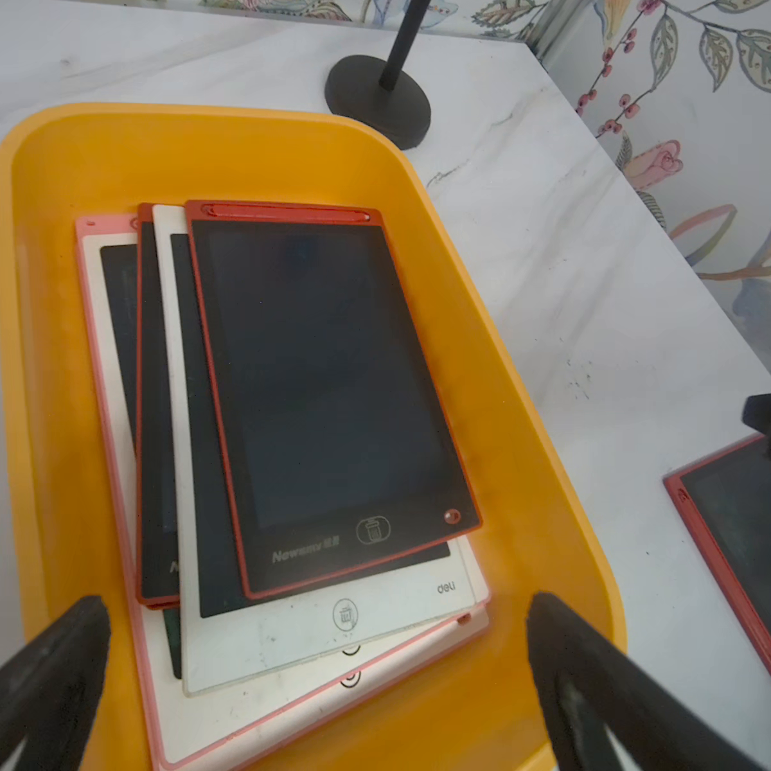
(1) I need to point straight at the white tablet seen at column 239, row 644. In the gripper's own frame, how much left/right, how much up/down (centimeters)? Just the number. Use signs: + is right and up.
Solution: [-3.7, -9.9]
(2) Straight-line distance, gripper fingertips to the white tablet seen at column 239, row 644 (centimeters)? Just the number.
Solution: 12.1
